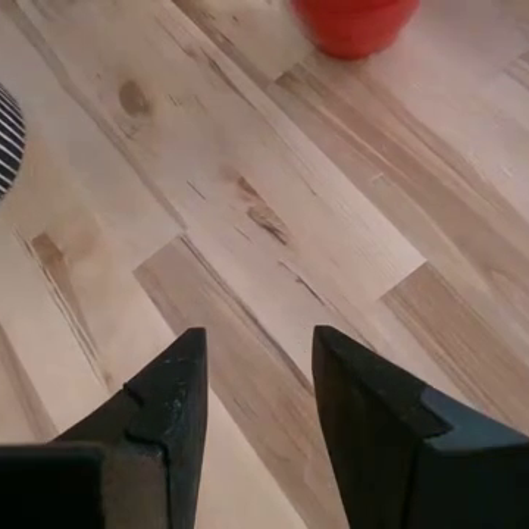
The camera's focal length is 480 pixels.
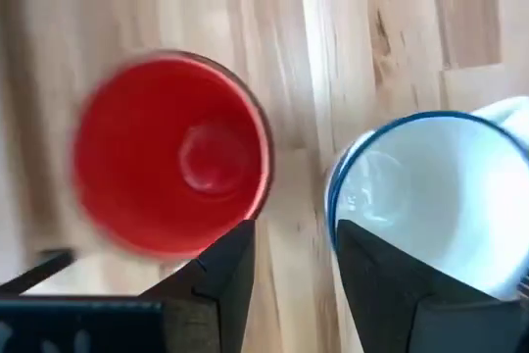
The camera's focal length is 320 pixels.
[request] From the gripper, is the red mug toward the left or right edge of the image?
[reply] left
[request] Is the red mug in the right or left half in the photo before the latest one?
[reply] right
